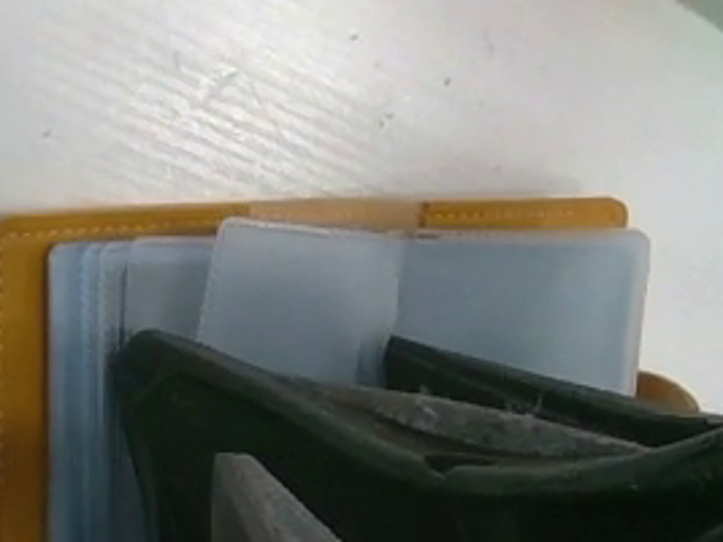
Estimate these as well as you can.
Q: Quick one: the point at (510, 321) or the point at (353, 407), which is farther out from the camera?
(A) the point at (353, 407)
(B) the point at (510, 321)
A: B
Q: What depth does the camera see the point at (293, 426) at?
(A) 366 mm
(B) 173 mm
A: B
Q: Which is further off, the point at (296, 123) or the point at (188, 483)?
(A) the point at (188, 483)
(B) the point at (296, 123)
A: B
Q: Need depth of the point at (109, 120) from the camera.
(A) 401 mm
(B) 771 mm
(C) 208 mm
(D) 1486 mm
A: C
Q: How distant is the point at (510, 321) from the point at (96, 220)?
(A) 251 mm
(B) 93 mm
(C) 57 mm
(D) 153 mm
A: B
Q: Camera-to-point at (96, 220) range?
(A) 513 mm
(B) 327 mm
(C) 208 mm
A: C
